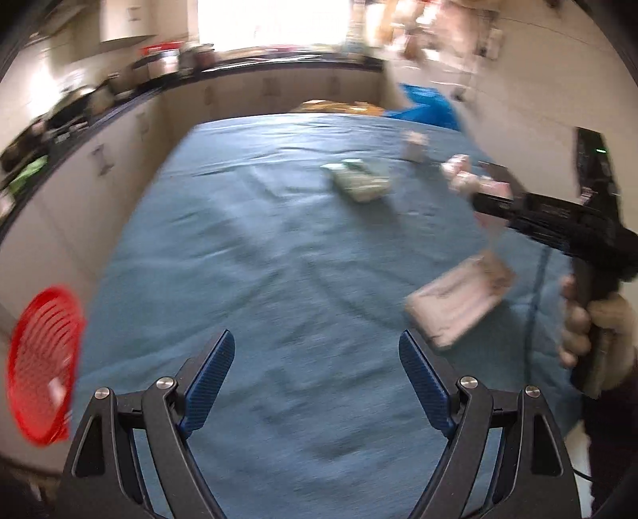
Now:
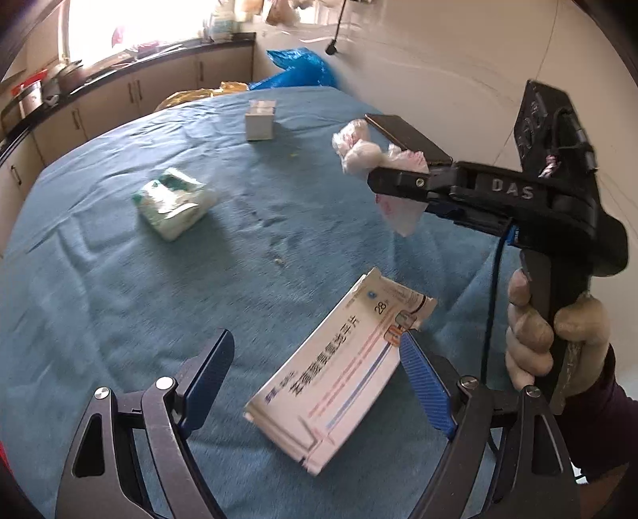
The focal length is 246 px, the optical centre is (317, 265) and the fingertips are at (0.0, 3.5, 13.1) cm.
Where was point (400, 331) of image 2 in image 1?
[494, 290]
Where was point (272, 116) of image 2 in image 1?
[425, 147]
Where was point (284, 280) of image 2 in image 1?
[433, 246]
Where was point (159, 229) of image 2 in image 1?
[351, 193]
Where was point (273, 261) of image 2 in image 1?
[428, 234]
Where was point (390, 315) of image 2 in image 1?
[493, 279]
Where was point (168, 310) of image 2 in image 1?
[358, 239]
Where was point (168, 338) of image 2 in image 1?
[358, 254]
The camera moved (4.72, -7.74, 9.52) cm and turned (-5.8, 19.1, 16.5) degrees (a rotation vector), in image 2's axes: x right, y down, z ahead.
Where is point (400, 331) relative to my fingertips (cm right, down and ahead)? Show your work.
Match in image 1: (494, 290)
Lens distortion: too large to triangulate
Estimated depth ≈ 13.7 cm
Right of the camera ≈ 4.9 cm
Down from the camera ≈ 3.9 cm
Offset = (right, down, depth) − fingertips = (4.9, 3.9, 13.7) − (0.0, 3.5, 13.1) = (4.9, 0.4, 0.6) cm
If I closed now, would that point be between the fingertips? maybe
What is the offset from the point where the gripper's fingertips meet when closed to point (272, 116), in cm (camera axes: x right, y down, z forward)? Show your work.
Match in image 1: (425, 147)
Lens distortion: too large to triangulate
Estimated depth ≈ 25.3 cm
Right of the camera ≈ -5.4 cm
Down from the camera ≈ -17.9 cm
Offset = (right, down, depth) − fingertips = (-5.4, -17.9, 25.3) − (0.0, 3.5, 13.1) = (-5.4, -21.4, 12.2) cm
If I closed now, would that point be between the fingertips? no
